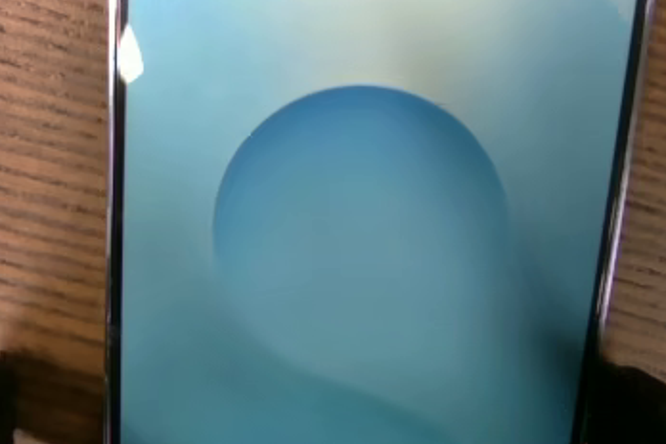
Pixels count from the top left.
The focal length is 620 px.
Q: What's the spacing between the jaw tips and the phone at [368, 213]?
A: 3.1 cm.
